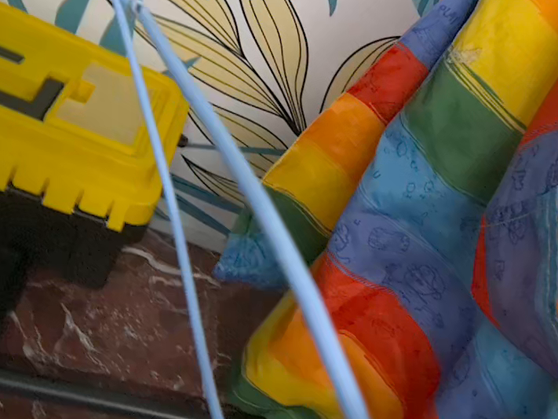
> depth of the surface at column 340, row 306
16.5 in
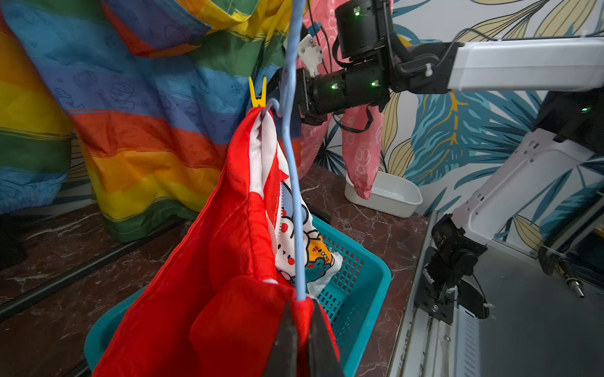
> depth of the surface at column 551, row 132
12.1 in
